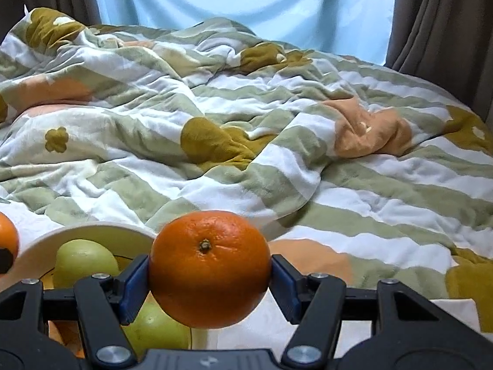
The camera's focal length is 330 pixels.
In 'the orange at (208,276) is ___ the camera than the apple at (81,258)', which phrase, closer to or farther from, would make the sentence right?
closer to

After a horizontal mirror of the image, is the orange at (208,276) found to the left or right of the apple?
left

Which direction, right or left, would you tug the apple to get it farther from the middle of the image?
left

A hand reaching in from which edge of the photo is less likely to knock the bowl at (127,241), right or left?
right

